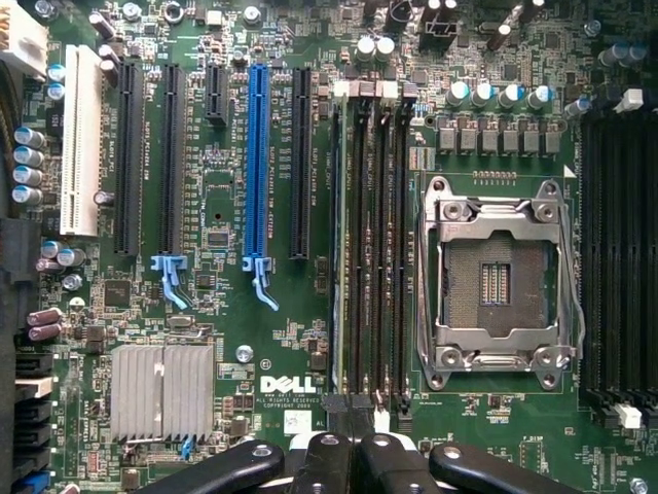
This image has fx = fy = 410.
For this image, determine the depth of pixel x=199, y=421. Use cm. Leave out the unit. 18.8
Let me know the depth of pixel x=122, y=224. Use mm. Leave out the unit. 189
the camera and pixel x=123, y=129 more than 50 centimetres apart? No.
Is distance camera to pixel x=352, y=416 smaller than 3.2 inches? No.
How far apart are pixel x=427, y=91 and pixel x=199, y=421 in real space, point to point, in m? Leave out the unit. 0.194
